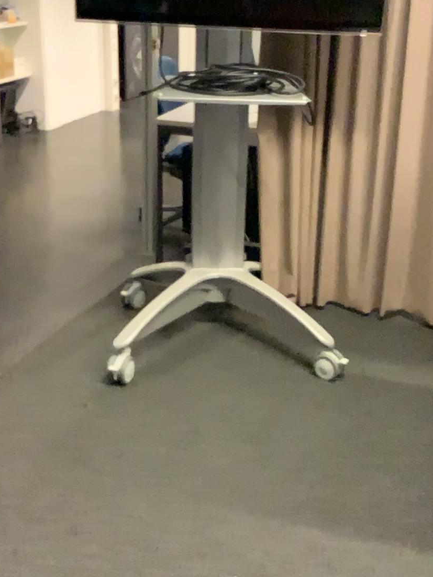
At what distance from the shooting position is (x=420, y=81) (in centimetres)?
324

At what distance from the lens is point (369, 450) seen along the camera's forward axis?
269 cm

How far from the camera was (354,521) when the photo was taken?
2.37m

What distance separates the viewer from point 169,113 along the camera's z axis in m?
3.22

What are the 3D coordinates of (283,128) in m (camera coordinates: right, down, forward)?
(0.27, -0.65, 3.40)

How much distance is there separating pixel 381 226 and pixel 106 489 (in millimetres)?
1649

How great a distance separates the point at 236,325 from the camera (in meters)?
3.47

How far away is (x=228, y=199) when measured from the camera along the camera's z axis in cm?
333

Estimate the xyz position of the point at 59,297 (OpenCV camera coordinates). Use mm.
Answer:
(-693, 38, 3747)

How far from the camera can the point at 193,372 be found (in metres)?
3.14

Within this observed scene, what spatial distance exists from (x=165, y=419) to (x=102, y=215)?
227 cm

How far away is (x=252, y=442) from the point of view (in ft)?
8.93

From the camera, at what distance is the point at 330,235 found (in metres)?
3.55

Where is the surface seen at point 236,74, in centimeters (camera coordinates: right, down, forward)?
(7, -77, 296)
